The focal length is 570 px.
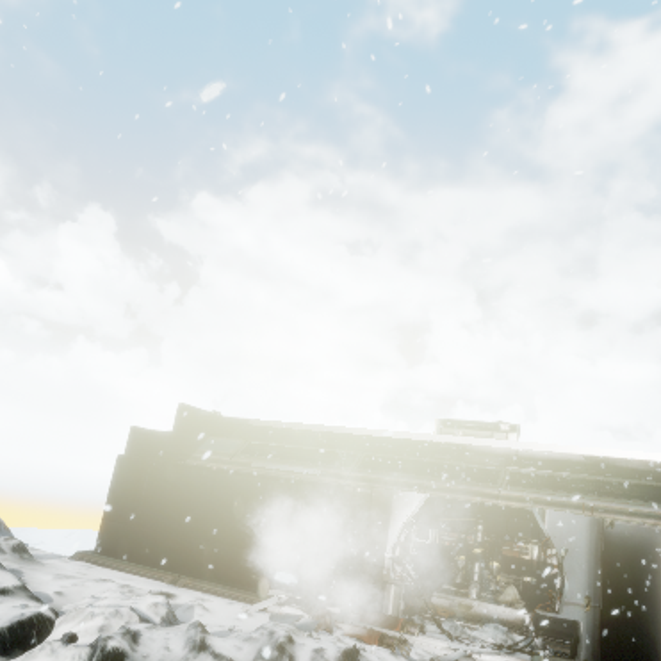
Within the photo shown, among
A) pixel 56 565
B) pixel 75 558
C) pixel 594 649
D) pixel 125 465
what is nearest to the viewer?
pixel 594 649

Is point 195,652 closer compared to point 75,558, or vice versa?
point 195,652

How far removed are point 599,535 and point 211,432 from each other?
11.8 meters

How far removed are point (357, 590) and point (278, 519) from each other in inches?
99.5

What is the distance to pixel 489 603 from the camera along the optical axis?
1695 cm

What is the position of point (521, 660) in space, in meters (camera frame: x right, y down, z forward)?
(3.42, 5.97, 9.80)

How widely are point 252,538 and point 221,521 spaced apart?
40.5 inches

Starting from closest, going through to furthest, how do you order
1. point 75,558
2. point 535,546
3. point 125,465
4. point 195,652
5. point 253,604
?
point 195,652
point 253,604
point 75,558
point 125,465
point 535,546

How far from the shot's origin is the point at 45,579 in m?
12.0

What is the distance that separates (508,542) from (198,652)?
43.9 feet

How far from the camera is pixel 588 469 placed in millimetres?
13266

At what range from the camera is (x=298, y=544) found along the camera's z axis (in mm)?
13220

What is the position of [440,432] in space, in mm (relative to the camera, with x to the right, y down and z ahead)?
(3658, 3487, 18520)

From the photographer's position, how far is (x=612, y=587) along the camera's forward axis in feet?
34.1

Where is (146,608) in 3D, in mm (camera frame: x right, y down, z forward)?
(-3311, 5113, 10093)

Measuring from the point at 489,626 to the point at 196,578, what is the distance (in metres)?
6.91

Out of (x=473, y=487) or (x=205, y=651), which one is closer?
(x=205, y=651)

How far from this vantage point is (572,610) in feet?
33.3

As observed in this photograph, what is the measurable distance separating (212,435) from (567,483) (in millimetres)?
10789

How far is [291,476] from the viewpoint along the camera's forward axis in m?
14.1

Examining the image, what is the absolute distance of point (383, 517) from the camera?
12.3 meters

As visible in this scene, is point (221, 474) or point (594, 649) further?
point (221, 474)

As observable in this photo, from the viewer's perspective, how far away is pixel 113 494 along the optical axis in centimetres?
1614
